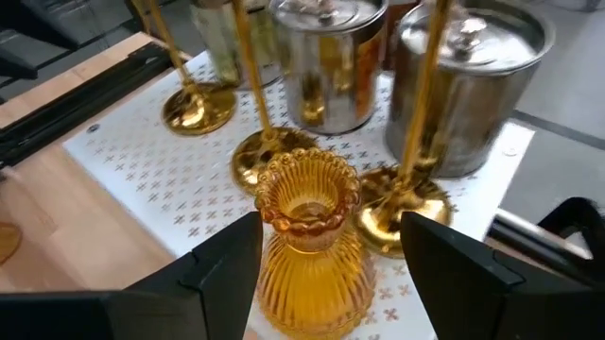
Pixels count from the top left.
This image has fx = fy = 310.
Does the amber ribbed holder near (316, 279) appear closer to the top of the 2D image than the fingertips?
Nope.
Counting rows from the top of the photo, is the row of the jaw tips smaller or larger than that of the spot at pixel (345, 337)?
The row number is smaller for the jaw tips.
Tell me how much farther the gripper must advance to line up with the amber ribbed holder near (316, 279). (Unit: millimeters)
Still 17 mm.
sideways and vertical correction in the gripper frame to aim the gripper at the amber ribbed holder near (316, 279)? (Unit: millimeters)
The alignment correction needed for the amber ribbed holder near (316, 279) in the gripper's own frame is 8 mm left and 40 mm down.
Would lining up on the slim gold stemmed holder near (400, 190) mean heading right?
Yep
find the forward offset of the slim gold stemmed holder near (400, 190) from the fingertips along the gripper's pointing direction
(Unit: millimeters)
The slim gold stemmed holder near (400, 190) is 71 mm ahead.
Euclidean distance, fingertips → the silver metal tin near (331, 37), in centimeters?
Around 12.2 cm to the silver metal tin near (331, 37).
